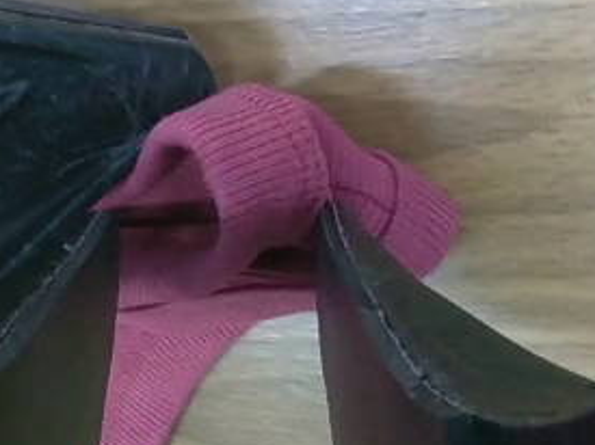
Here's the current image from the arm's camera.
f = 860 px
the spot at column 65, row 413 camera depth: 4.1 inches
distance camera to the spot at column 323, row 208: 5.6 inches
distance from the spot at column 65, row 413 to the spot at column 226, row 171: 1.9 inches
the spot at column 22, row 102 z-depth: 5.4 inches
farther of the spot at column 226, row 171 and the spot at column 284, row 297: the spot at column 284, row 297
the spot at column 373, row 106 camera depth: 6.6 inches
